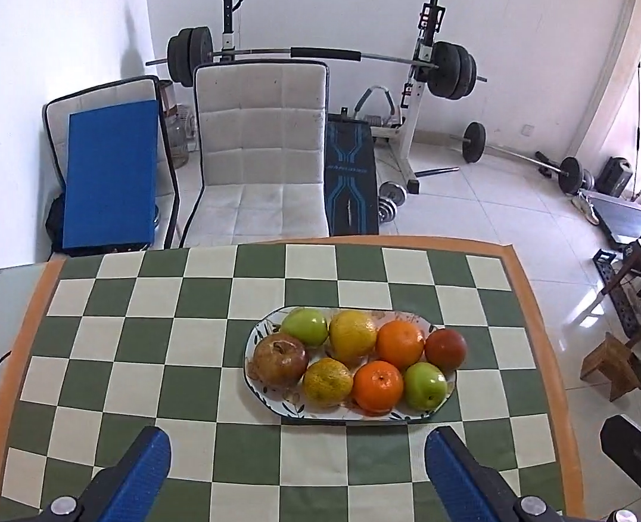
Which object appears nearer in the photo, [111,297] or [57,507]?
[57,507]

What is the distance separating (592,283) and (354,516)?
2.106 metres

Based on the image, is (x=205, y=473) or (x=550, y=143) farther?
(x=550, y=143)

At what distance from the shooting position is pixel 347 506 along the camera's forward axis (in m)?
0.345

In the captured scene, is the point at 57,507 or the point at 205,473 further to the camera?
the point at 205,473

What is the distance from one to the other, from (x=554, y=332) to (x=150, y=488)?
5.943ft

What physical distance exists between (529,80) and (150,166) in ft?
7.884

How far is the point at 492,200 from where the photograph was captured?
207.2 centimetres

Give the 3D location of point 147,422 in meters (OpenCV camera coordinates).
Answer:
(-0.217, 0.195, 0.386)

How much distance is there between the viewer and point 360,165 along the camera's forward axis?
177.3cm

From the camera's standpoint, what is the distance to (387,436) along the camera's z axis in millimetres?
407

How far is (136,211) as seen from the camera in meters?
0.946

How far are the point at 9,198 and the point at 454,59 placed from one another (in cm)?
190.9

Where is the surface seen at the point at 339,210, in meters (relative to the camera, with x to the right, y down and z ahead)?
(0.086, -0.222, 1.606)

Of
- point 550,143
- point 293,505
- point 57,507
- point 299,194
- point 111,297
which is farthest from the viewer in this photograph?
point 550,143

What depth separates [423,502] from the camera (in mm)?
353

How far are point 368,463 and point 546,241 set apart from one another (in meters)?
2.024

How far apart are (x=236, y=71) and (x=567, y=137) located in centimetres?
261.4

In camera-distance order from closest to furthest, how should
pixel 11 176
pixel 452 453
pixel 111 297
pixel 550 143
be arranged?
pixel 452 453, pixel 111 297, pixel 11 176, pixel 550 143

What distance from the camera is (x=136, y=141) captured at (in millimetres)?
922

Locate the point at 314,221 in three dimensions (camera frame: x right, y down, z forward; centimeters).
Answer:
(-1.8, -12.1, 110.2)

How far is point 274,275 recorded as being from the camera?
22.00 inches

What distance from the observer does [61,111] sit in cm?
87.5
